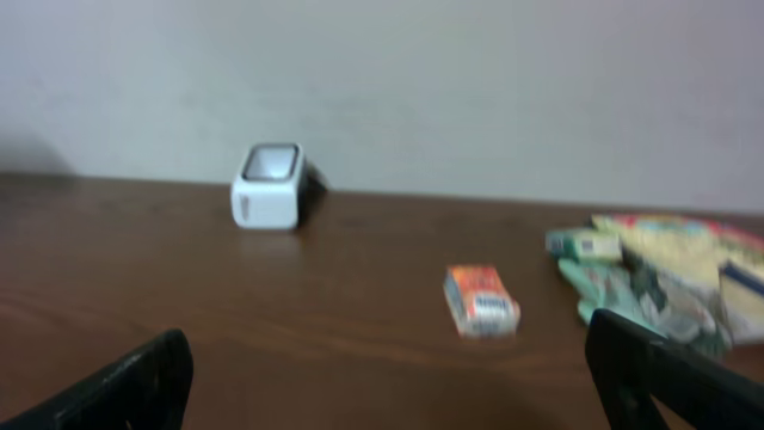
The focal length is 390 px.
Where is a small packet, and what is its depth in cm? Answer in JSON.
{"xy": [484, 306], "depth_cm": 35.0}
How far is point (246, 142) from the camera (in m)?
0.629
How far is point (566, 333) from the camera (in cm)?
35.6
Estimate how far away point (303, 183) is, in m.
0.576
